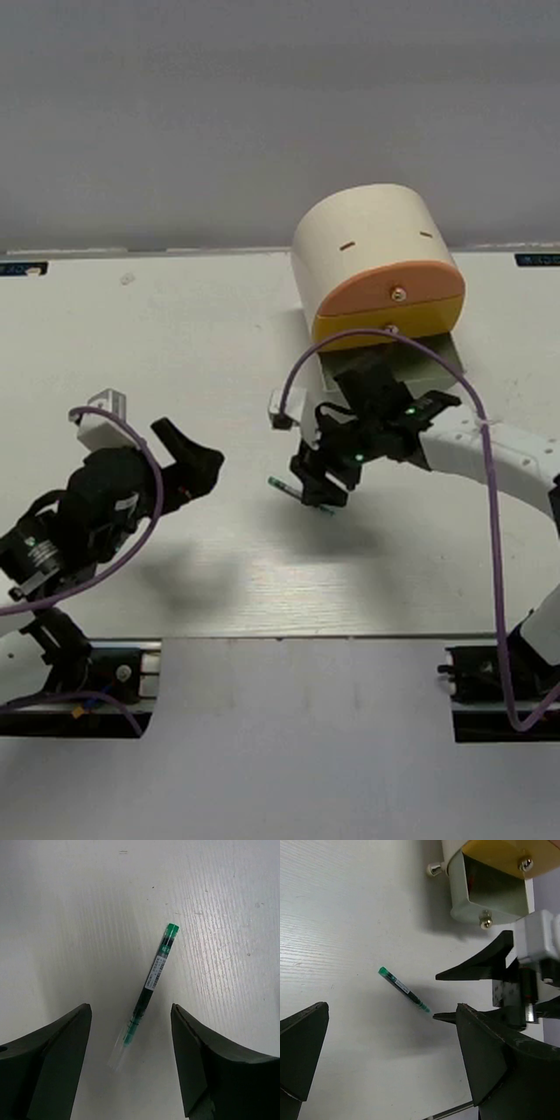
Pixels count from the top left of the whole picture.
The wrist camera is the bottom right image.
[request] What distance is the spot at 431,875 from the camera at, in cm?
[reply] 42
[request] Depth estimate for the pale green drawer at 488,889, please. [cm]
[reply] 49
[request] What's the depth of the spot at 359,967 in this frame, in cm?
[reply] 31
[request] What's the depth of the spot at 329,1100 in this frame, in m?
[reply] 0.27
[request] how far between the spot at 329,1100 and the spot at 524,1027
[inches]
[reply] 9
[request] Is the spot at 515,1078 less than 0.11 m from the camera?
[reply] Yes.
